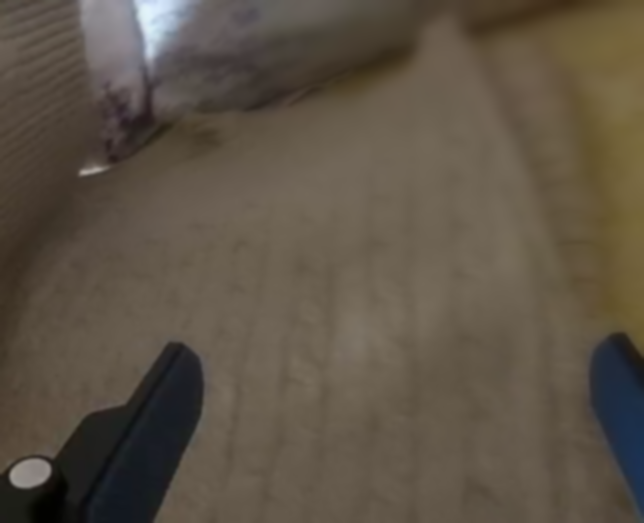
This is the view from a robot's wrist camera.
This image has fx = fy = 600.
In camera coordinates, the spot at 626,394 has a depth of 3.6in.
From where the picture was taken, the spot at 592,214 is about 7.1in away.
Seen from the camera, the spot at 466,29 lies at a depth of 11.1in.
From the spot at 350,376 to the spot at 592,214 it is 3.7in.
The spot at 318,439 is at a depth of 6.0in.
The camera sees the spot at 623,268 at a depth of 6.5in.
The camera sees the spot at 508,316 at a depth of 6.0in.
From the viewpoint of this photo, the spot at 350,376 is 6.4in away.
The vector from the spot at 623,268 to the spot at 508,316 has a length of 1.8in.
